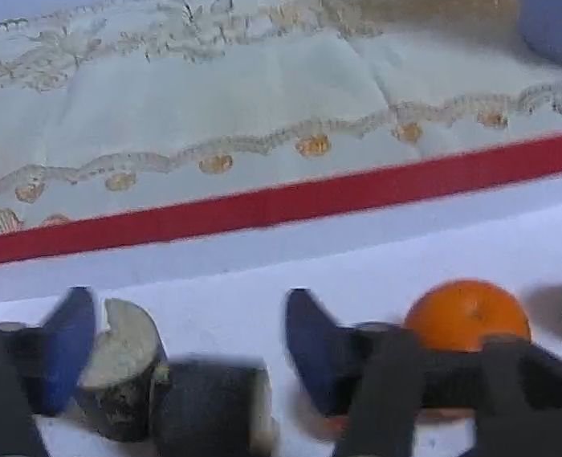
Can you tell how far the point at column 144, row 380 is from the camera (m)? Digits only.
0.170
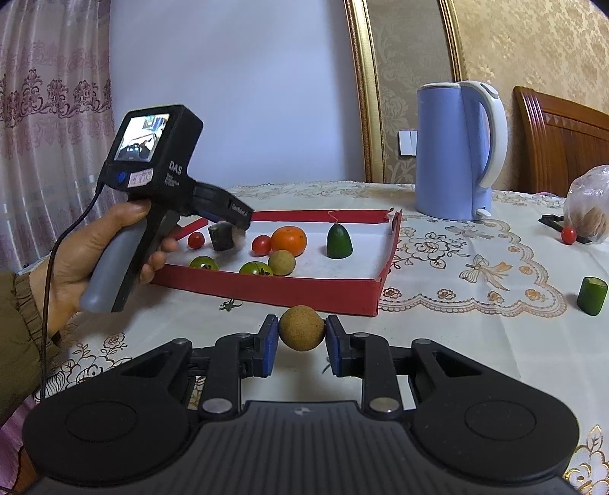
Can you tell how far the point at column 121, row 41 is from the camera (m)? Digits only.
0.965
